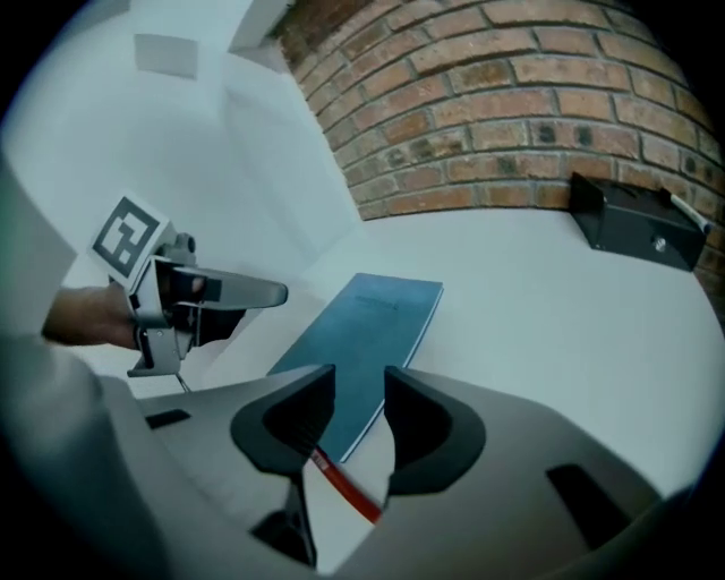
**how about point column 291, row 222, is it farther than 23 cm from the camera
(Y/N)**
Y

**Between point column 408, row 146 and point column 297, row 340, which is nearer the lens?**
Point column 297, row 340

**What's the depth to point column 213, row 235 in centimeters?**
29.8 cm

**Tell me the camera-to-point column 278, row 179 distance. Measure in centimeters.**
35.7 cm

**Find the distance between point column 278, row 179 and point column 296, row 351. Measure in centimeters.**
39.5 cm

